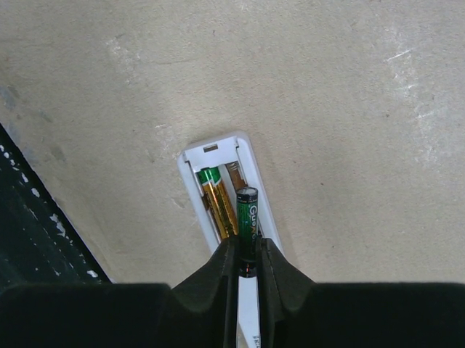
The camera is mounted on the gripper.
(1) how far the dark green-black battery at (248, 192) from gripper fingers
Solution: around 2.9cm
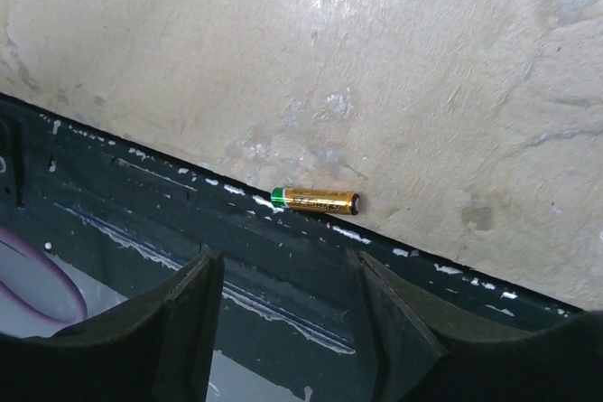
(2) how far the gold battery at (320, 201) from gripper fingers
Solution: around 4.4cm
